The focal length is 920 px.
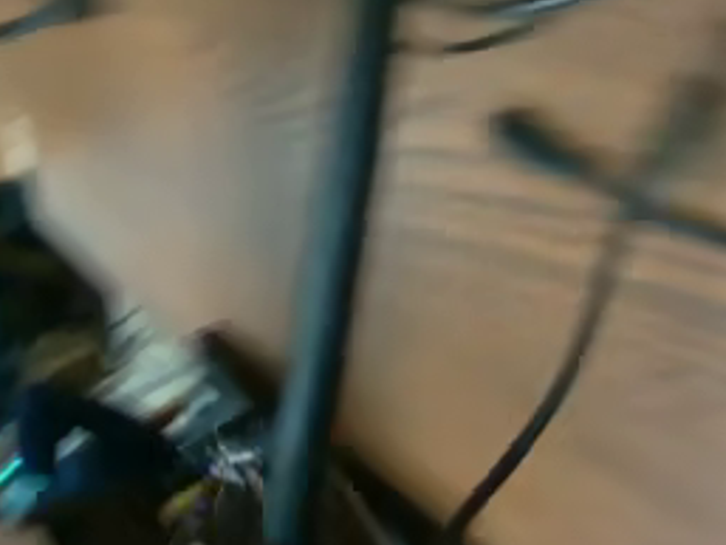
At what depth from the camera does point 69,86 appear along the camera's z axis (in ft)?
2.22

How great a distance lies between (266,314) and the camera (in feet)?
1.69

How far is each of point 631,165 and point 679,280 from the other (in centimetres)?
3.5

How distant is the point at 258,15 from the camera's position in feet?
1.32

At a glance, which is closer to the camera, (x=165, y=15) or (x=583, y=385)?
(x=583, y=385)

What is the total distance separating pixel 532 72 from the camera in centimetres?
28.0

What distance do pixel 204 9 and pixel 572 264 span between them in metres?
0.24

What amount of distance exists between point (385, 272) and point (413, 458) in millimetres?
94

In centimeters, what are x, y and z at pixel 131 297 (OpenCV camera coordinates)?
(-18.6, 2.0, 72.8)

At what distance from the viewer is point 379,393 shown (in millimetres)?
433

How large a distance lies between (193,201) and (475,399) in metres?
0.25

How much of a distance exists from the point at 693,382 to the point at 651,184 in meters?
0.06

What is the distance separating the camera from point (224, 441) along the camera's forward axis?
54.3 cm

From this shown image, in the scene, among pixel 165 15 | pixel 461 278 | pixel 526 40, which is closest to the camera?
pixel 526 40

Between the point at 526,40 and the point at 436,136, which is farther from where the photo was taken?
the point at 436,136

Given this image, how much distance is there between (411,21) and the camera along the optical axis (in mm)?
317

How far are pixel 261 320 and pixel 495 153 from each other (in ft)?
0.81

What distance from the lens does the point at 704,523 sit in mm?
291

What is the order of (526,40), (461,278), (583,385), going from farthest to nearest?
(461,278)
(583,385)
(526,40)

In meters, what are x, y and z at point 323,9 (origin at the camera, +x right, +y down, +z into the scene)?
(-0.016, -0.105, 0.358)

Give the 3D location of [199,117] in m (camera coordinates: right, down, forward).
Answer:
(-0.091, -0.086, 0.495)

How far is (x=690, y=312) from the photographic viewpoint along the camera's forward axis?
26.5 cm
